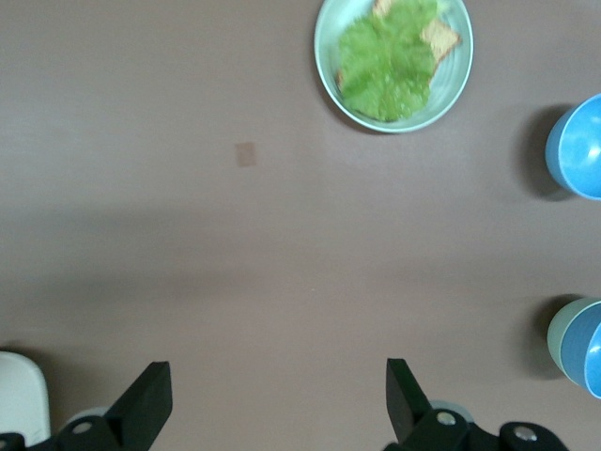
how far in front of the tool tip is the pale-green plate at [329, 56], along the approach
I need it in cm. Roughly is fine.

30 cm forward.

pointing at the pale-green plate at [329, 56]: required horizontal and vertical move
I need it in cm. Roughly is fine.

Adjust 4 cm right and 25 cm up.

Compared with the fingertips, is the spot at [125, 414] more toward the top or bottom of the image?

The spot at [125, 414] is nearer the bottom of the image than the fingertips.

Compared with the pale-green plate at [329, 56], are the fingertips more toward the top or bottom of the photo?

The fingertips are closer to the bottom edge than the pale-green plate at [329, 56].

